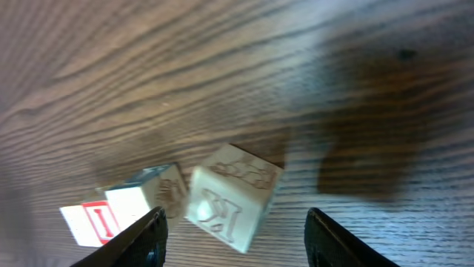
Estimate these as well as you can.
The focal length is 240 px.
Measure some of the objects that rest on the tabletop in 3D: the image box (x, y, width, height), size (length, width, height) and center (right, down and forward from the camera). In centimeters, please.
- wooden block: [187, 145, 96, 108], [3.2, 2.6, 3.0], [0.0, 2.6, 10.8] cm

